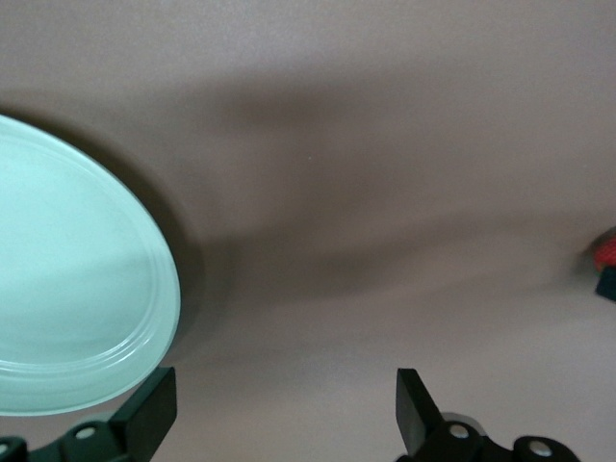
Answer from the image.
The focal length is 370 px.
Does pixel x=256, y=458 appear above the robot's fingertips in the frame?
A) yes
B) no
B
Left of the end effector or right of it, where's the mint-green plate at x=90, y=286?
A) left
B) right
A
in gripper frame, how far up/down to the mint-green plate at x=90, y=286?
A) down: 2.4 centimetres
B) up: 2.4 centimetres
B
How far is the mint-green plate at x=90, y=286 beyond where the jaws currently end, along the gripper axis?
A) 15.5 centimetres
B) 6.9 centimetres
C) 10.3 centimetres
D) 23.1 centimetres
B
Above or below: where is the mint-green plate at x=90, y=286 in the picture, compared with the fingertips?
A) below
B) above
B
